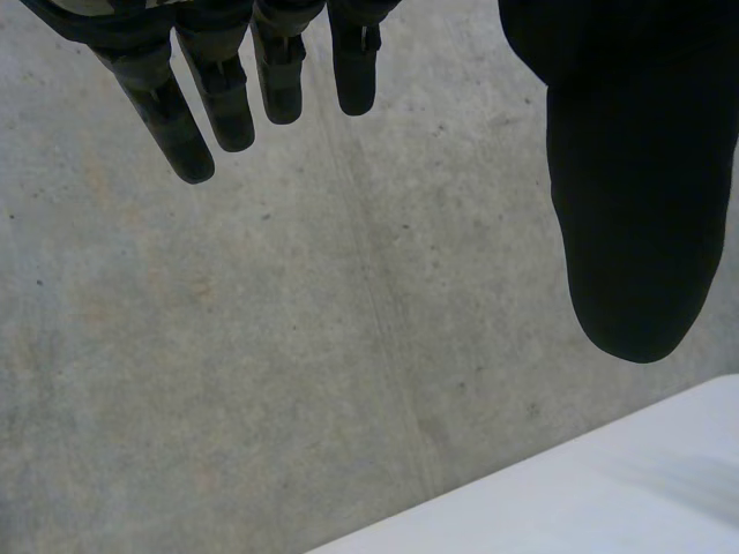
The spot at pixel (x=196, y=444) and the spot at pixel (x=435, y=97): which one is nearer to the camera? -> the spot at pixel (x=196, y=444)
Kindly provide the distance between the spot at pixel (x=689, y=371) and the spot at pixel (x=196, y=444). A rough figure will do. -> 89 centimeters
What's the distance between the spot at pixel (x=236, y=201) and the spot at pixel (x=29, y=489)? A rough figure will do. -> 46 centimeters
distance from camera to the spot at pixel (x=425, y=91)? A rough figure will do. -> 76 centimeters
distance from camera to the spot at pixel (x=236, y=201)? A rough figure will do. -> 67 centimeters
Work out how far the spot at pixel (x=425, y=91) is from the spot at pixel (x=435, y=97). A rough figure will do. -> 2 centimeters
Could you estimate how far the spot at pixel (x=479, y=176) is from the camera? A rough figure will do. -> 78 centimeters
